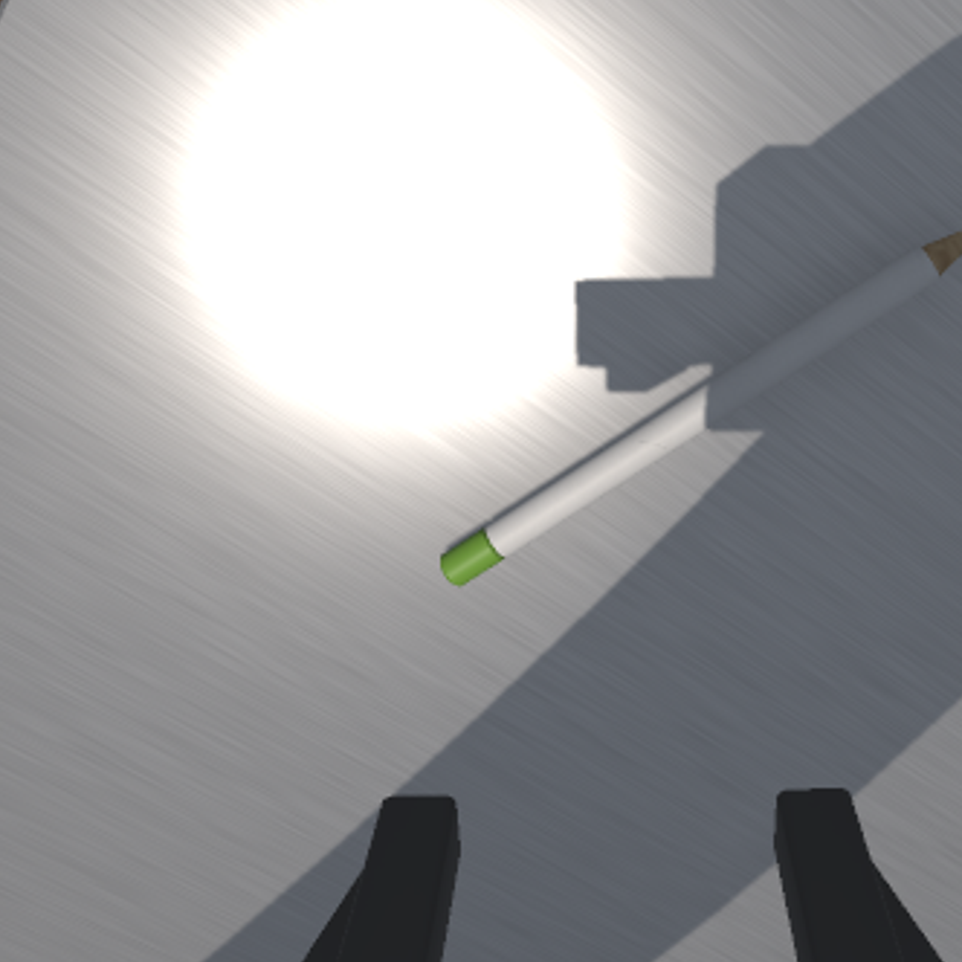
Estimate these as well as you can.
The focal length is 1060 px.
Between the pen near x=708, y=404 and point x=725, y=850, the closer to the fingers is the pen near x=708, y=404.
From the fingertips, the distance to point x=896, y=453 comes to 143 mm.
